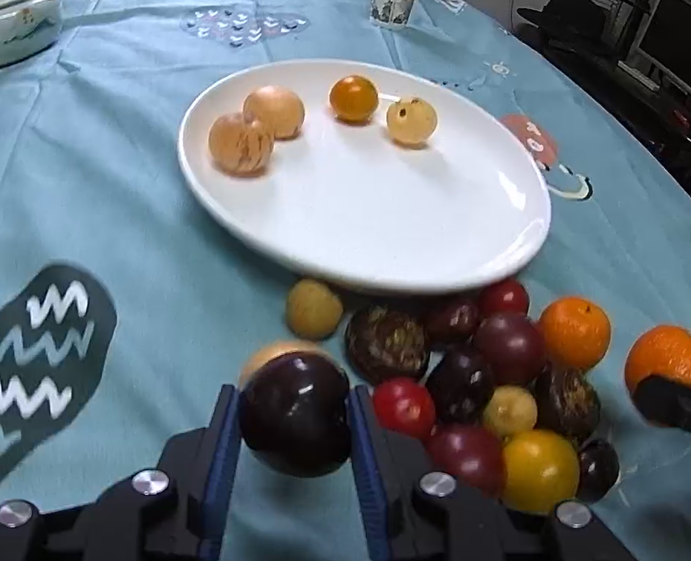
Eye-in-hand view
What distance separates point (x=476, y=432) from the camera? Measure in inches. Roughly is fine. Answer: ~7 in.
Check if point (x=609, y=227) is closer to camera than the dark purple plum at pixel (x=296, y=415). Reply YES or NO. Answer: NO.
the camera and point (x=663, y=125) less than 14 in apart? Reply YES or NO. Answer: NO.
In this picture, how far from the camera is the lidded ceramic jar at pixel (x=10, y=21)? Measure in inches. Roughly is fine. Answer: ~13 in.
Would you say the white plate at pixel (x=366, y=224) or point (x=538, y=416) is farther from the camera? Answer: The white plate at pixel (x=366, y=224).
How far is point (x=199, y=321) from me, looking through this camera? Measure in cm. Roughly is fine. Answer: ~22 cm.
